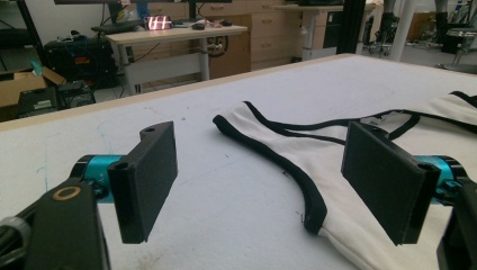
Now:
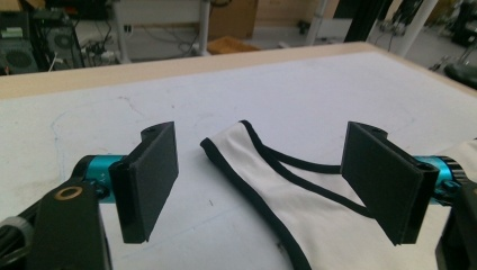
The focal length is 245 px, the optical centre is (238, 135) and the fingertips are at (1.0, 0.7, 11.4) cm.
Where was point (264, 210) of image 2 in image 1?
[270, 154]
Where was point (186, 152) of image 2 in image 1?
[201, 131]
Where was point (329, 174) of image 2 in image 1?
[320, 129]
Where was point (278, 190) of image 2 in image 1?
[279, 140]
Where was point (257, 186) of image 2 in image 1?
[262, 139]
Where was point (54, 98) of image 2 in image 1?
[95, 115]
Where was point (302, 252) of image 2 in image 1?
[303, 172]
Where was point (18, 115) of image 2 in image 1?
[72, 125]
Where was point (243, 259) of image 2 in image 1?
[257, 183]
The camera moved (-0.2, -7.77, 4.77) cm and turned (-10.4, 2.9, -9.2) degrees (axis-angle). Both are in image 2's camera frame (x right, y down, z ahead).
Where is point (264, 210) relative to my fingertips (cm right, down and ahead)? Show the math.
In image 1: (270, 154)
Lens distortion: small
With the camera's turn undone = (270, 154) rotated by (10.4, -2.9, 9.2) degrees = (258, 113)
Parallax in y = 113 - 210 = -97 px
Pixels from centre = 113 - 135 = -22 px
Depth = (focal length * move down - pixels from centre * move ahead) / parallax = (245 * (-7.77) - (-22) * 4.77) / (-97) = (-1903.65 - (-104.94)) / (-97) = -1798.71 / (-97) = 18.5 cm
Right of the camera = (x - centre x) * depth / focal length = (264 - 238) * 18.5 / 245 = 2.0 cm
Down from the camera = (y - centre y) * depth / focal length = (210 - 135) * 18.5 / 245 = 5.7 cm
Offset = (right, down, depth) - fingertips = (2.0, 5.7, 18.5) - (1.0, 0.7, 11.4) = (1.0, 5.0, 7.1) cm
Would closing now pinch that exact spot? no
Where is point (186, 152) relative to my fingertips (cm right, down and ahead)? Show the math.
In image 1: (201, 131)
Lens distortion: small
With the camera's turn undone = (201, 131) rotated by (10.4, -2.9, 9.2) degrees = (192, 79)
Parallax in y = 79 - 152 = -73 px
Pixels from centre = 79 - 135 = -56 px
Depth = (focal length * move down - pixels from centre * move ahead) / parallax = (245 * (-7.77) - (-56) * 4.77) / (-73) = (-1903.65 - (-267.12)) / (-73) = -1636.53 / (-73) = 22.4 cm
Right of the camera = (x - centre x) * depth / focal length = (186 - 238) * 22.4 / 245 = -4.8 cm
Down from the camera = (y - centre y) * depth / focal length = (152 - 135) * 22.4 / 245 = 1.6 cm
Offset = (right, down, depth) - fingertips = (-4.8, 1.6, 22.4) - (1.0, 0.7, 11.4) = (-5.8, 0.9, 11.0) cm
Would closing now pinch that exact spot? no
